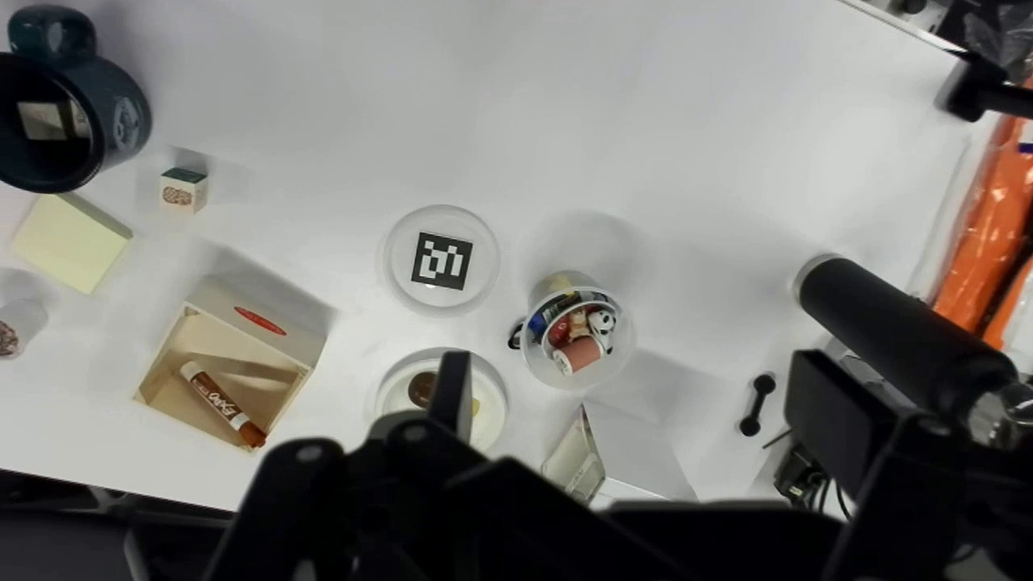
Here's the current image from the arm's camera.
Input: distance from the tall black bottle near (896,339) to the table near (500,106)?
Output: 0.407 meters
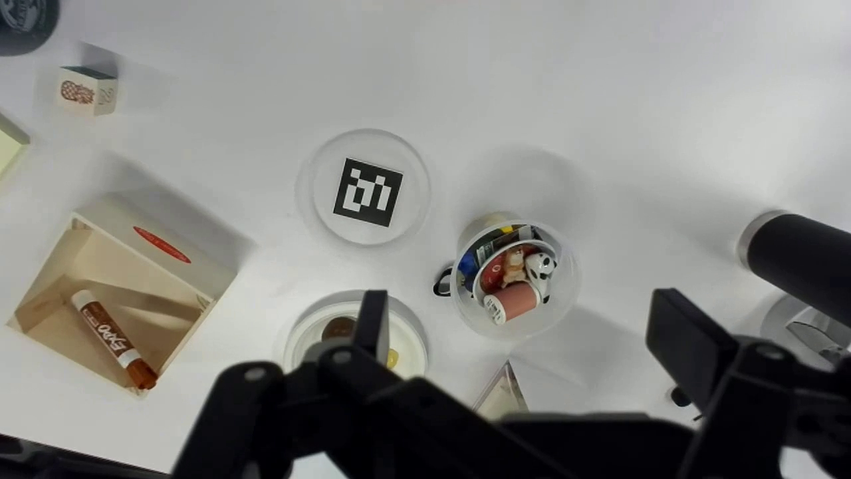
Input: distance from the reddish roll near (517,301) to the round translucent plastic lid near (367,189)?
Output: 0.176 meters
